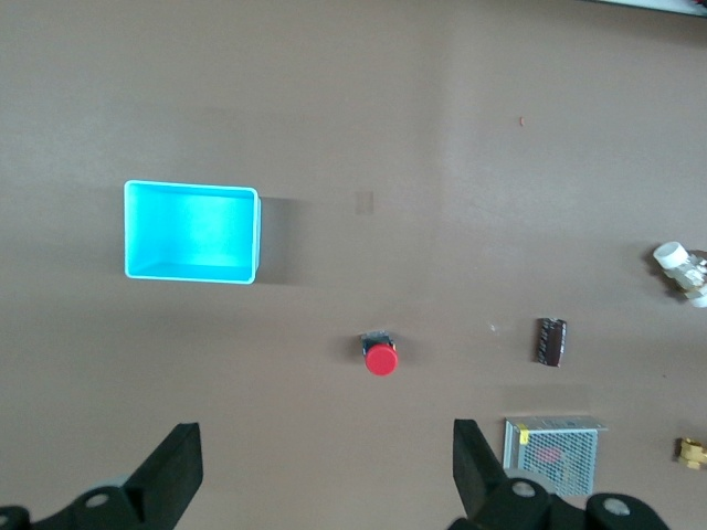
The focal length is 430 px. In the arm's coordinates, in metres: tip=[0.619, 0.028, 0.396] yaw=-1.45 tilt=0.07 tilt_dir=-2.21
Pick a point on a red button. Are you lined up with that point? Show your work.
Red button: pixel (381, 356)
Going straight down, the gripper lands at: (332, 274)
Offset right in the picture ≈ 0.057 m
Offset up in the picture ≈ -0.089 m
Picture right, in the arm's axes = (cos(yaw), sin(yaw)) = (cos(-1.45), sin(-1.45)) = (0.121, -0.993)
Picture up, in the arm's axes = (-sin(yaw), cos(yaw)) = (0.993, 0.121)
Move = offset right * picture right + offset up * picture up = 0.057 * (0.121, -0.993) + (-0.089) * (0.993, 0.121) = (-0.081, -0.067) m
New position = tip + move = (0.619, 0.028) + (-0.081, -0.067) = (0.538, -0.039) m
Distance to move = sqrt((-0.081)^2 + (-0.067)^2) = 0.105 m
Lined up (within 0.02 m)? 0.105 >= 0.02, so no
